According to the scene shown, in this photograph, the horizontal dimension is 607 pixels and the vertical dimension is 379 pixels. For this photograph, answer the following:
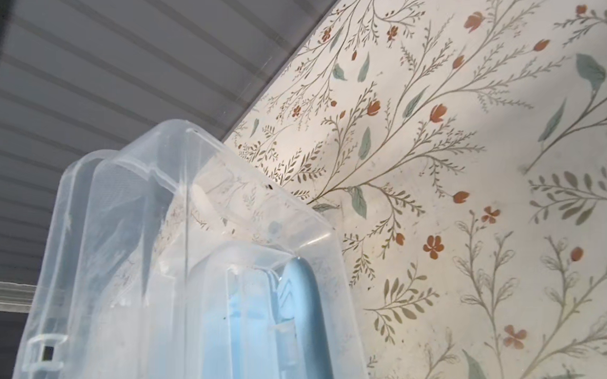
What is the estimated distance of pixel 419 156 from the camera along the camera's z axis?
29.5 centimetres

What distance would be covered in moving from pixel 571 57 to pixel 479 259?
137 mm

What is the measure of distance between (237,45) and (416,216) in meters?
0.367

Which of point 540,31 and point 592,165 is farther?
point 540,31

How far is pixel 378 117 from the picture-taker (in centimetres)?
34.4

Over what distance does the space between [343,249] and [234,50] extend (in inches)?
13.20

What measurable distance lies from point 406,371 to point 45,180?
0.668 meters

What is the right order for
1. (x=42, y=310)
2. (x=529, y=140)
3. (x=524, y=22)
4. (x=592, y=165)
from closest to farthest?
(x=42, y=310) < (x=592, y=165) < (x=529, y=140) < (x=524, y=22)

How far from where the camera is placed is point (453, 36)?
0.305 meters

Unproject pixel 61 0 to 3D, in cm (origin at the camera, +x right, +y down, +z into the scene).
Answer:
(-27.4, -19.9, 45.5)

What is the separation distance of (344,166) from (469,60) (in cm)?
14.1

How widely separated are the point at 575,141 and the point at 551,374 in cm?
13.1

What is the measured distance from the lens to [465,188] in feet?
0.832

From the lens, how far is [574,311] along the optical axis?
0.180 m

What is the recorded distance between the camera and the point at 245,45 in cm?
52.6

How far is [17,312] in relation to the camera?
865mm

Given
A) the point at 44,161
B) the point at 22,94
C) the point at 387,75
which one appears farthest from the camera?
the point at 44,161

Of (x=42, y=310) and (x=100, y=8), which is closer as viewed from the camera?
(x=42, y=310)

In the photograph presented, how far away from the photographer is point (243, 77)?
563 millimetres

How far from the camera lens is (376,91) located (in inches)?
14.04

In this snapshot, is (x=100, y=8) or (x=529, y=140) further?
(x=100, y=8)

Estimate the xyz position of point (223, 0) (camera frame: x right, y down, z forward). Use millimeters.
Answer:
(-97, -218, 478)

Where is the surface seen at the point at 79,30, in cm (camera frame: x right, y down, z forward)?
(-27.0, -17.9, 48.1)
